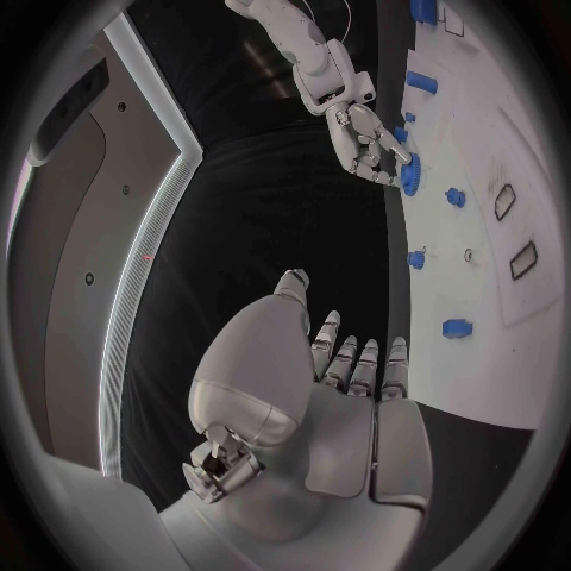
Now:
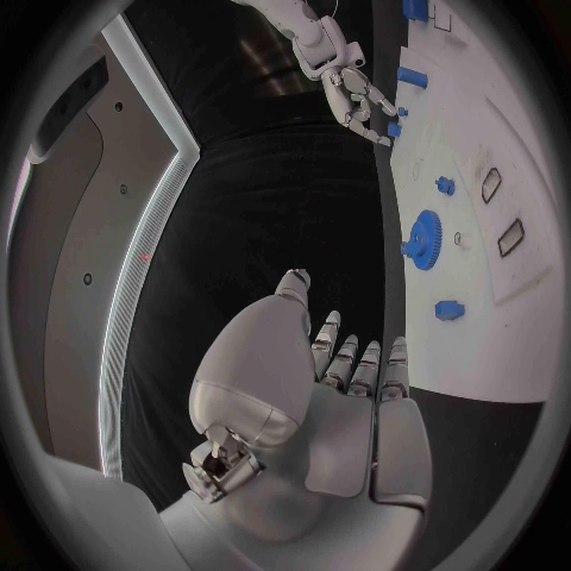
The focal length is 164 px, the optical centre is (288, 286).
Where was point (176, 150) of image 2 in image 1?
[179, 151]
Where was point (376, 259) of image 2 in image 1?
[379, 265]
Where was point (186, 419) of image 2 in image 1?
[185, 419]
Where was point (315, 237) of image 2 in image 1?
[318, 241]
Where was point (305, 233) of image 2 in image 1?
[307, 237]
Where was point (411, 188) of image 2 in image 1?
[418, 196]
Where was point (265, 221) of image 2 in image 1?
[268, 224]
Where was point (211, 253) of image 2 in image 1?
[212, 255]
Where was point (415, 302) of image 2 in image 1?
[421, 316]
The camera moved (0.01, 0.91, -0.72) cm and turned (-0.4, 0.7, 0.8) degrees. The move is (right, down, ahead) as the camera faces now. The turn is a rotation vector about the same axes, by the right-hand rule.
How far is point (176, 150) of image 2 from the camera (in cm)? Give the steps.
Match in image 1: (179, 151)
Lens distortion: too large to triangulate
Depth by eye ≈ 101.5 cm
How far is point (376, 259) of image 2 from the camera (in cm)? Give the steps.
Match in image 1: (379, 265)
Lens distortion: too large to triangulate
Depth by eye ≈ 52.9 cm
